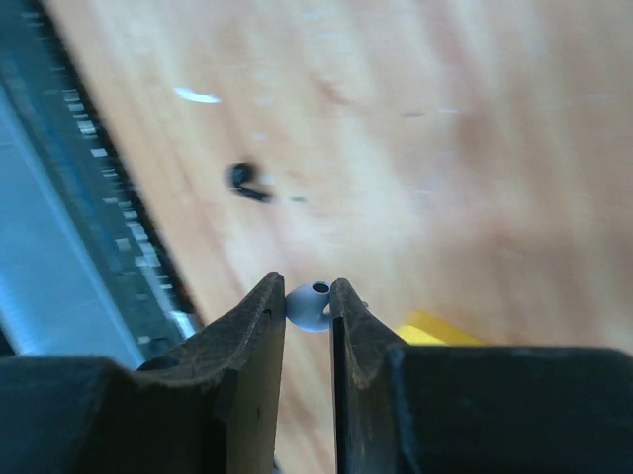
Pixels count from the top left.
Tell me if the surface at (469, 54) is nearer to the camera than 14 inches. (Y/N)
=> Y
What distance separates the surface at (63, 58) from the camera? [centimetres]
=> 34.8 centimetres
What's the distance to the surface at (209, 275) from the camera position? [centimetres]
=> 33.8 centimetres
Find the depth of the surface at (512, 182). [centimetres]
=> 18.1 centimetres
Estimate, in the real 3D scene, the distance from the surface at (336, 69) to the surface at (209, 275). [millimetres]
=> 197 millimetres
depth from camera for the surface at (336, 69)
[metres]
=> 0.209 metres
